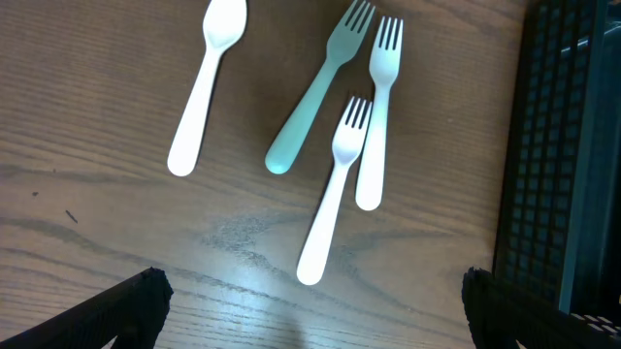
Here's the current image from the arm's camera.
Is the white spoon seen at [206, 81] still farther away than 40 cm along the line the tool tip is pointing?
nope

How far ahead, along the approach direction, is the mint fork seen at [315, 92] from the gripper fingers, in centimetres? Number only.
19.8

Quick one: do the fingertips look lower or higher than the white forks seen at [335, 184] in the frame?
lower

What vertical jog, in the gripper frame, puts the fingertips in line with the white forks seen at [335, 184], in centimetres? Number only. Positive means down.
5.3

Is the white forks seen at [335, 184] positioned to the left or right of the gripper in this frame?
right

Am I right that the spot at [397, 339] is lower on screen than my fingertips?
yep

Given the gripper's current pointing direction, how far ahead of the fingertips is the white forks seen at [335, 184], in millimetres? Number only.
166

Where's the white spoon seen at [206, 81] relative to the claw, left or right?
left

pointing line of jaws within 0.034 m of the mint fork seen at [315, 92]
yep

